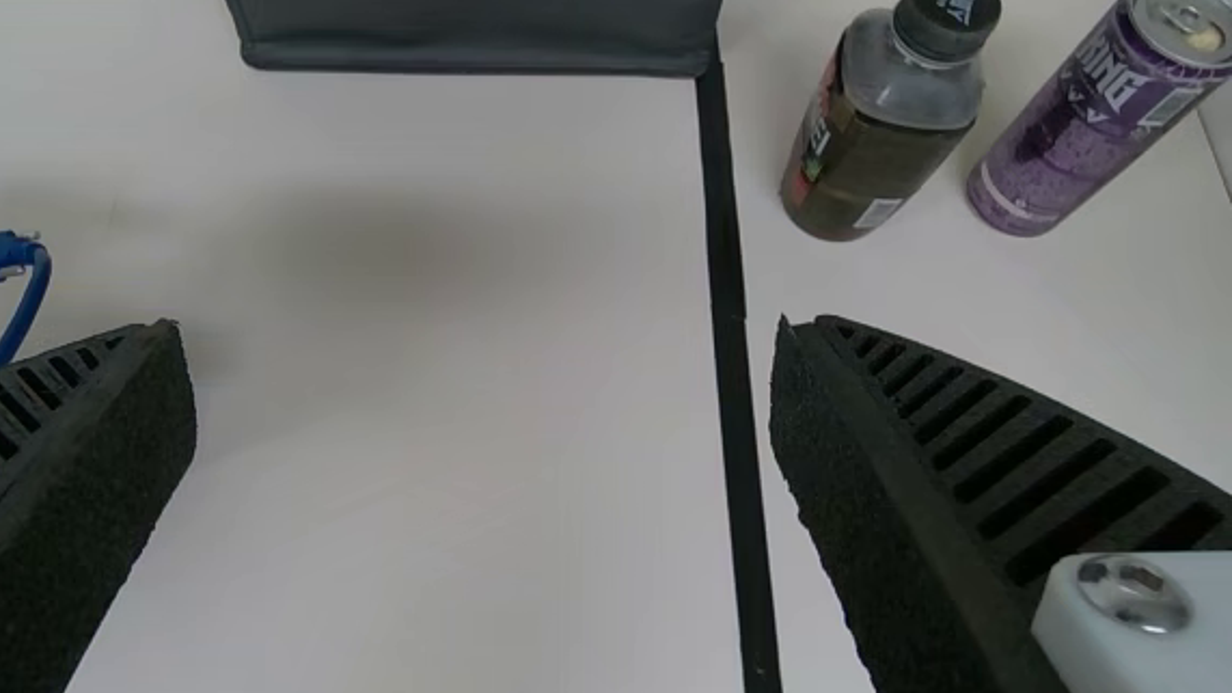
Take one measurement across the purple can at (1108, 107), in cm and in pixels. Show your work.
True size ≈ 5.7 cm
Opposite edges: (1066, 60), (1145, 149)
Size in pixels = √((1145 - 1066)² + (149 - 60)²) = 119 px
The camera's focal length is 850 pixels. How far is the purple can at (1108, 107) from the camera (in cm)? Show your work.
Distance from the camera = focal length · true size / size in pixels = 850 · 5.7 / 119 = 40.7 cm
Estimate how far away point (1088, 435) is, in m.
0.081
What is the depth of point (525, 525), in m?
0.424
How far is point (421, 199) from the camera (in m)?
0.503
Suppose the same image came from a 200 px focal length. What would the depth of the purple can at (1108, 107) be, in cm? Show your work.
Distance from the camera = focal length · true size / size in pixels = 200 · 5.7 / 119 = 9.6 cm
